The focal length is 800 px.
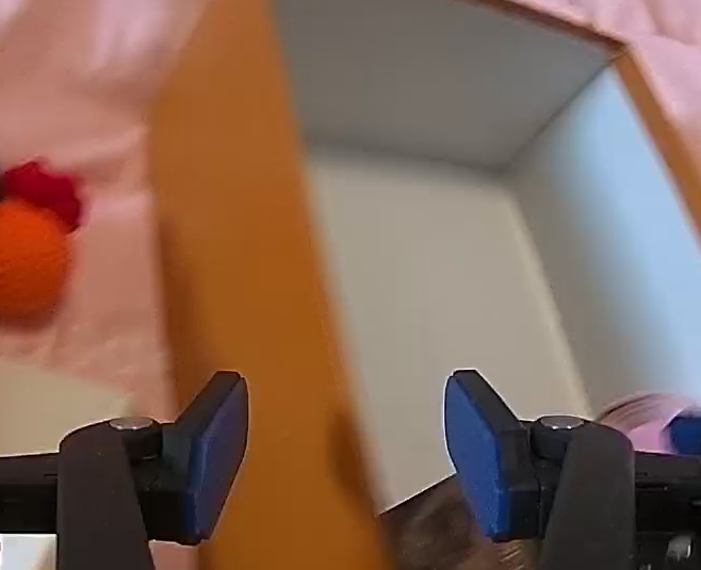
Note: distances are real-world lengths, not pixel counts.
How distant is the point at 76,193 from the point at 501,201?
255 mm

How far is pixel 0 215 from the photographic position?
0.846ft

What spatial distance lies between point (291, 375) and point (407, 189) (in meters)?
0.222

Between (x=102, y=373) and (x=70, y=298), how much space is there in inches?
1.24

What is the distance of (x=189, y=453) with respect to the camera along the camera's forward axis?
110 millimetres

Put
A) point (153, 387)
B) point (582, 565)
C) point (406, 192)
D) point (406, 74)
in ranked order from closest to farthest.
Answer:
point (582, 565) → point (153, 387) → point (406, 74) → point (406, 192)

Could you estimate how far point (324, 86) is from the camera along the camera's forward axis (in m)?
0.362

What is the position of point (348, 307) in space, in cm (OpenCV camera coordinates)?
(-0.1, 1.0, 36.0)

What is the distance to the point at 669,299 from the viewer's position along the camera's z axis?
0.356 meters

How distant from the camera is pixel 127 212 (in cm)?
32.1

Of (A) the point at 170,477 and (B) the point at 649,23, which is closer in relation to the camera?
(A) the point at 170,477

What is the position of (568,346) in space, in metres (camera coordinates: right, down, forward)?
(0.115, 0.034, 0.413)

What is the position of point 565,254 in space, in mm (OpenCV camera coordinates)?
(115, -15, 418)

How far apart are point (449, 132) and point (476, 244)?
6.2cm

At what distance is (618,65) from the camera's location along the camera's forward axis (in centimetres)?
38.3

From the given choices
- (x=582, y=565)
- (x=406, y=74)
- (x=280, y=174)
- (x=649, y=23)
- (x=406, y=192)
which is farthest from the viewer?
(x=649, y=23)

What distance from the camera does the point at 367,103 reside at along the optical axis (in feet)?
1.247

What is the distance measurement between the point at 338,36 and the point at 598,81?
0.486 feet

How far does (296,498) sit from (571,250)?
0.846 feet

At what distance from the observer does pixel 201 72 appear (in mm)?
291

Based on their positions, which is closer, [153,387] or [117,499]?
[117,499]

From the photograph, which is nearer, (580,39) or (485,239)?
(580,39)

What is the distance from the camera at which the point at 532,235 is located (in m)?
0.439
